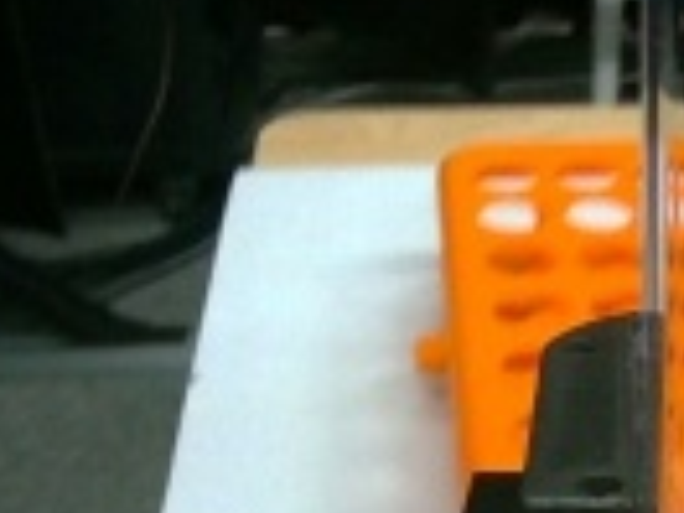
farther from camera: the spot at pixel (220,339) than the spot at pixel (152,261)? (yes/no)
no
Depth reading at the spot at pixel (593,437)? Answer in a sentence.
The spot at pixel (593,437) lies at roughly 0.08 m from the camera.
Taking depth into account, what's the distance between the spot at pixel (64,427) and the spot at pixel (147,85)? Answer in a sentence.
From the spot at pixel (64,427) to the spot at pixel (147,85) it is 0.44 m.
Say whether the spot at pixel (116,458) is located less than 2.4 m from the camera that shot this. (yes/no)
yes
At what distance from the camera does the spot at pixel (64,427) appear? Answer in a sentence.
The range from the camera to the spot at pixel (64,427) is 1.33 m.
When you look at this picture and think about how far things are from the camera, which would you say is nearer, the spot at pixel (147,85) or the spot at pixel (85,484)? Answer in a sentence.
Of the spot at pixel (147,85) and the spot at pixel (85,484), the camera is closer to the spot at pixel (85,484).
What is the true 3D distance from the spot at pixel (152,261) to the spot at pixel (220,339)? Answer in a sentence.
Taking depth into account, the spot at pixel (152,261) and the spot at pixel (220,339) are 1.18 m apart.
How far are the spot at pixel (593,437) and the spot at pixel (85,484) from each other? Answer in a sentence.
The estimated distance from the spot at pixel (85,484) to the spot at pixel (593,437) is 1.22 m.
